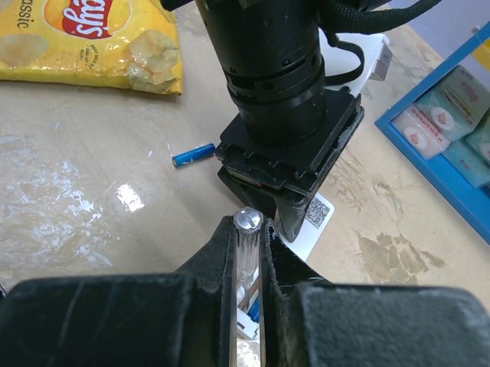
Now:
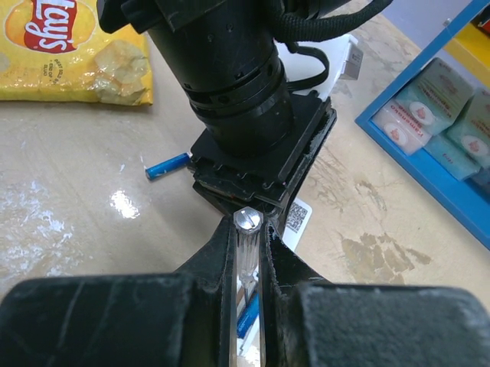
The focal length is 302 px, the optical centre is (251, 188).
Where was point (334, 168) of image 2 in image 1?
[354, 168]
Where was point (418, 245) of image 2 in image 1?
[432, 249]
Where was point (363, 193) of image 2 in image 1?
[380, 194]
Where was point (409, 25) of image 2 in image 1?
[430, 32]
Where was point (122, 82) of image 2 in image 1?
[153, 70]
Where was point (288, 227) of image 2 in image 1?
[310, 222]
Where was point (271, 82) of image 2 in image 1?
[313, 73]
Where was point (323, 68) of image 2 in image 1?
[358, 64]
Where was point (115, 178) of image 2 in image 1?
[143, 163]
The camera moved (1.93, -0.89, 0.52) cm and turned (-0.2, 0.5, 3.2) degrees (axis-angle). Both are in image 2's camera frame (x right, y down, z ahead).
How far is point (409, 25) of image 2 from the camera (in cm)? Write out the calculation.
Match in image 1: (430, 32)
Lens distortion: small
Without the rotation = (430, 32) rotated by (0.2, -0.5, -3.2) degrees = (418, 22)
Disparity in x = 418 − 409 = 9 px, too small to triangulate
Depth by eye ≈ 55.7 cm
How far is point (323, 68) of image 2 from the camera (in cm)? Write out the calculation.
Match in image 1: (358, 64)
Lens distortion: small
Without the rotation = (358, 64) rotated by (0.2, -0.5, -3.2) degrees = (348, 57)
Disparity in x = 348 − 323 = 25 px
Pixels from centre = 348 − 251 = 97 px
Depth = (focal length × move right − pixels from centre × move ahead) / disparity = (302 × 1.93 − 97 × 0.52) / 25 = (582.86 − 50.44) / 25 = 532.42 / 25 = 21.3 cm
